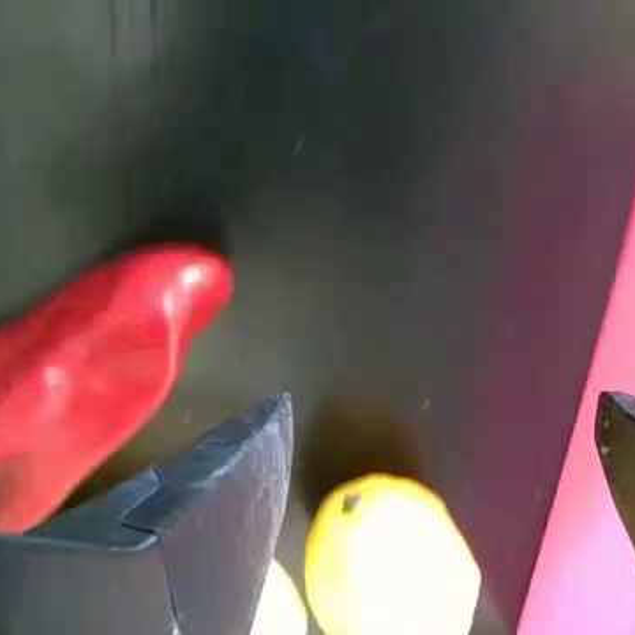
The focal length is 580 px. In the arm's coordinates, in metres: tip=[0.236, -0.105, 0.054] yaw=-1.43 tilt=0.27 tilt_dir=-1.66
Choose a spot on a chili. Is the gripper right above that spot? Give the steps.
Chili: pixel (20, 415)
Where the gripper would land: (379, 298)
Offset right in the image ~ -0.084 m
Offset up in the image ~ -0.004 m
Image right, in the arm's axes = (cos(yaw), sin(yaw)) = (cos(-1.43), sin(-1.43)) = (0.140, -0.990)
Image up, in the arm's axes = (-sin(yaw), cos(yaw)) = (0.990, 0.140)
Move = offset right * image right + offset up * image up = -0.084 * (0.140, -0.990) + (-0.004) * (0.990, 0.140) = (-0.016, 0.083) m
New position = tip + move = (0.236, -0.105) + (-0.016, 0.083) = (0.220, -0.022) m
Distance to move = sqrt((-0.016)**2 + 0.083**2) = 0.085 m
Lined up (within 0.02 m)? 0.085 >= 0.02, so no
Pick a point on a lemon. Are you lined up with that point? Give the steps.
Lemon: pixel (390, 556)
Where the gripper would land: (379, 298)
Offset right in the image ~ -0.006 m
Offset up in the image ~ -0.064 m
Image right, in the arm's axes = (cos(yaw), sin(yaw)) = (cos(-1.43), sin(-1.43)) = (0.140, -0.990)
Image up, in the arm's axes = (-sin(yaw), cos(yaw)) = (0.990, 0.140)
Move = offset right * image right + offset up * image up = -0.006 * (0.140, -0.990) + (-0.064) * (0.990, 0.140) = (-0.064, -0.003) m
New position = tip + move = (0.236, -0.105) + (-0.064, -0.003) = (0.172, -0.108) m
Distance to move = sqrt((-0.064)**2 + (-0.003)**2) = 0.064 m
Lined up (within 0.02 m)? 0.064 >= 0.02, so no
